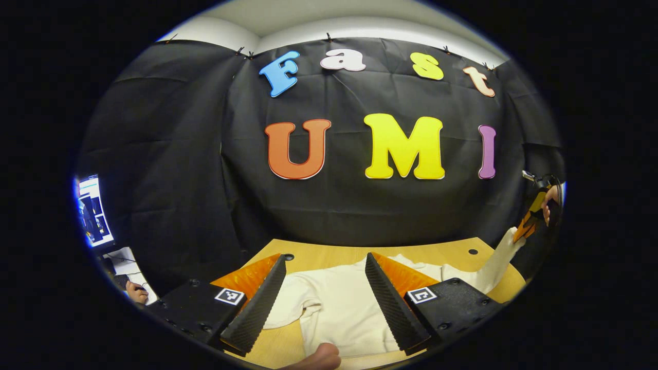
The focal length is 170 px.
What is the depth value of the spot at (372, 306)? ~31.7 centimeters
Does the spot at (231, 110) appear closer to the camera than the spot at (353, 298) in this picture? nope
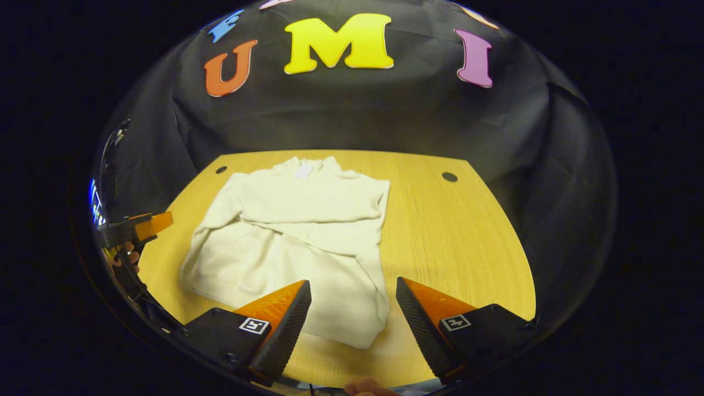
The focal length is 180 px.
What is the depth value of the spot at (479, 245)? ~31.0 centimeters
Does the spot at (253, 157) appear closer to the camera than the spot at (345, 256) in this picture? nope
